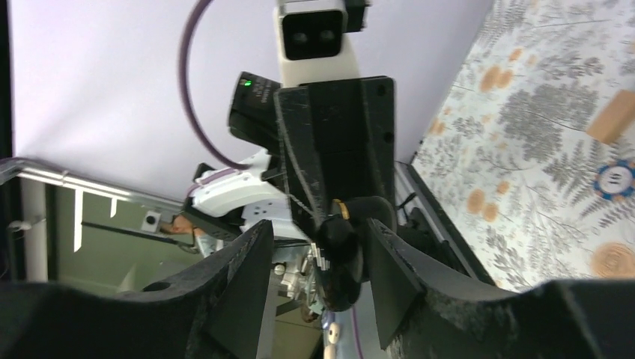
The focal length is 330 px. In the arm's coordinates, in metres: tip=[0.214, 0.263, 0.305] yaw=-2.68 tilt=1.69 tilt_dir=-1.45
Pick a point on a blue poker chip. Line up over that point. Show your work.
Blue poker chip: at (614, 185)
Where the gripper would land: (332, 226)
Offset right in the picture ≈ 0.033 m
Offset up in the picture ≈ 0.150 m
Picture right, in the arm's axes = (cos(yaw), sin(yaw)) = (cos(-2.68), sin(-2.68)) = (-0.895, -0.445)
Picture up, in the arm's axes = (-sin(yaw), cos(yaw)) = (0.445, -0.895)
Move = offset right × picture right + offset up × picture up = 0.033 × (-0.895, -0.445) + 0.150 × (0.445, -0.895) = (0.037, -0.149) m
Goal = tip + move = (0.214, 0.263) + (0.037, -0.149) = (0.251, 0.114) m
Length of the move = √(0.037² + (-0.149)²) = 0.154 m
Lined up already (within 0.02 m)? 0.154 ≥ 0.02, so no
